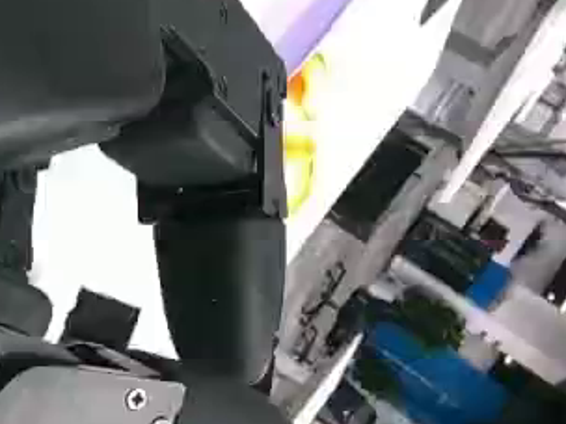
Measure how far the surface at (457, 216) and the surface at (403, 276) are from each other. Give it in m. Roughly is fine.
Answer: 0.59 meters
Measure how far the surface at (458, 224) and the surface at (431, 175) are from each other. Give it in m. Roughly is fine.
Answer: 3.03 meters
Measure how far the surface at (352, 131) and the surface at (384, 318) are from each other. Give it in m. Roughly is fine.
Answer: 5.13 meters
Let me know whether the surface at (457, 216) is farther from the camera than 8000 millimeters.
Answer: no
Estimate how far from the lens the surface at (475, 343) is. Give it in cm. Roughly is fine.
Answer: 561 centimeters
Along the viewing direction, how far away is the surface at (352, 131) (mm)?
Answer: 697 millimeters
